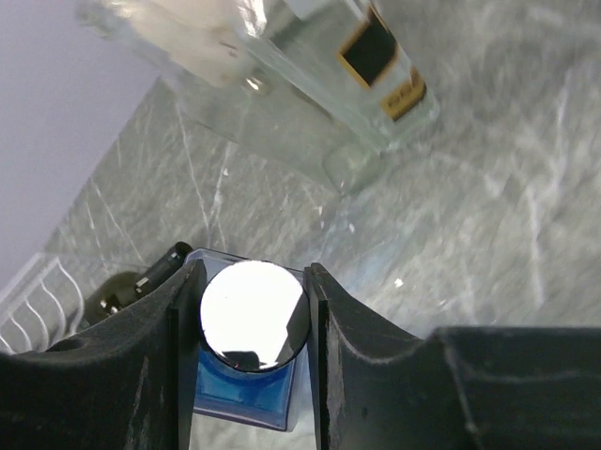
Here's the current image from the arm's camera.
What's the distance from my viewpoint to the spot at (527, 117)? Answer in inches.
approximately 12.3 inches
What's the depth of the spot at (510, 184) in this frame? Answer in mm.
approximately 310 millimetres
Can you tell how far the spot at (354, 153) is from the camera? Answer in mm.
approximately 391 millimetres
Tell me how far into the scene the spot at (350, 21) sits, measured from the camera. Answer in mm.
approximately 231 millimetres
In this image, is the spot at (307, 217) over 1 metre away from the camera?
no
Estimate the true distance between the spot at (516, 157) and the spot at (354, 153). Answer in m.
approximately 0.137 metres
